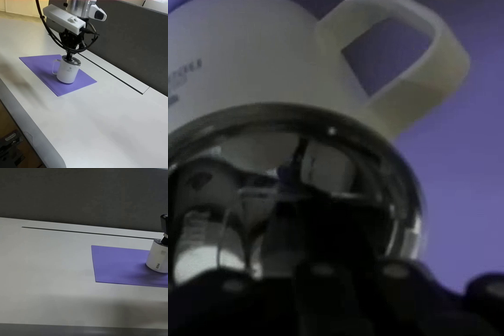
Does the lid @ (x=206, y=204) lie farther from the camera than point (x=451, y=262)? No.
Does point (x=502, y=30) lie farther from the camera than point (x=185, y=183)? Yes.
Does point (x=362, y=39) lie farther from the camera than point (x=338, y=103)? Yes.
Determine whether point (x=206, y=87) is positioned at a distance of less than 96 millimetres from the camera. No.
